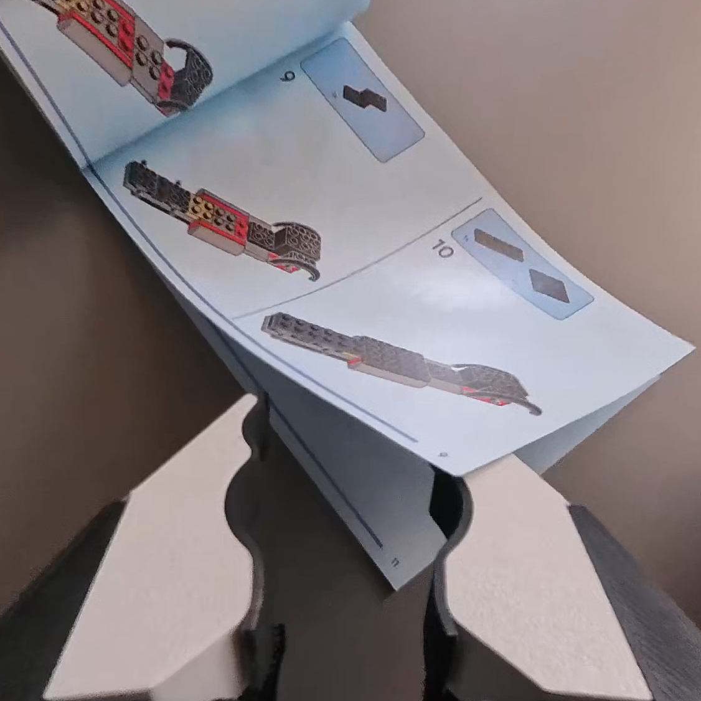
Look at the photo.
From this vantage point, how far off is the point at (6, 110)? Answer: Depth: 21.9 cm.
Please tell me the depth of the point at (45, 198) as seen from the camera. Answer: Maybe 20.5 cm.
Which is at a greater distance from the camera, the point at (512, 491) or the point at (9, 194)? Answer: The more distant is the point at (9, 194).
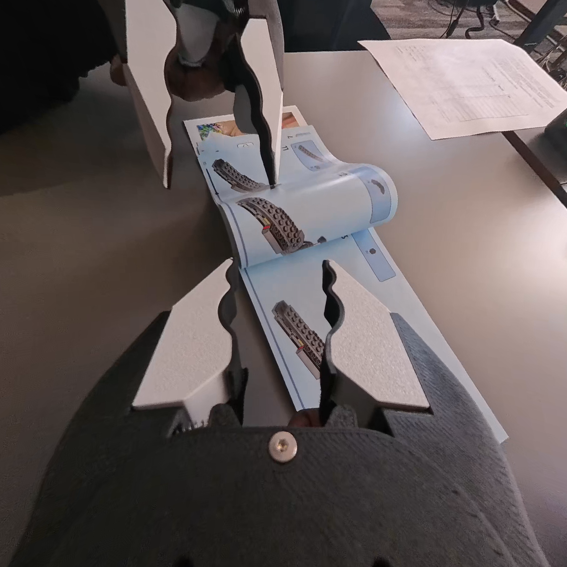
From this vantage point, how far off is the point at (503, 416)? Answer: Depth: 16.7 cm.
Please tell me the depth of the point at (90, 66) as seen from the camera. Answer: Maybe 21.4 cm.
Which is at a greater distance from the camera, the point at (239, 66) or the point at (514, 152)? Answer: The more distant is the point at (514, 152).
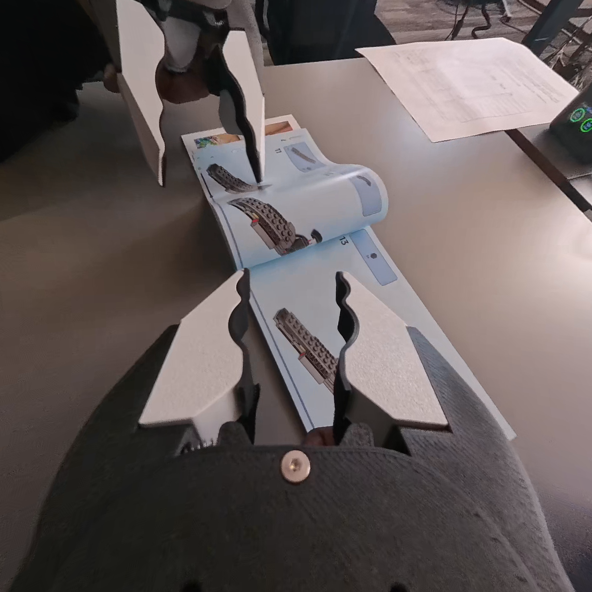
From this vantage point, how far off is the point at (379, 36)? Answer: Depth: 96.7 cm.
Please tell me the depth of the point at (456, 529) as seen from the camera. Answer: Maybe 4.3 cm.
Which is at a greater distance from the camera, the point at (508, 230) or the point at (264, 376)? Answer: The more distant is the point at (508, 230).
